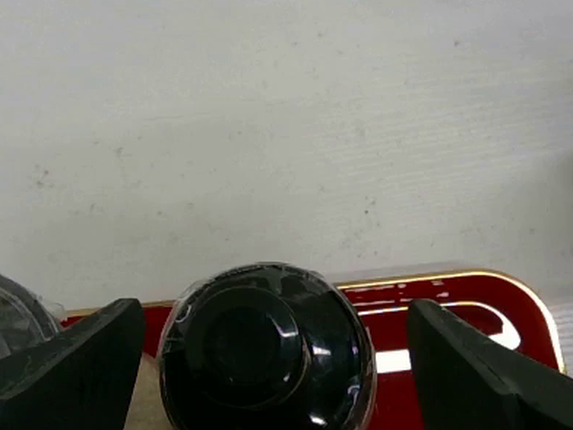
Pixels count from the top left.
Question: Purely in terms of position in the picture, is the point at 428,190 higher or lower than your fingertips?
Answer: higher

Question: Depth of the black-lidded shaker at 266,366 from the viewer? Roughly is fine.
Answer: 5in

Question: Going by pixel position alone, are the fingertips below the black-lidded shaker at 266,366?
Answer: no

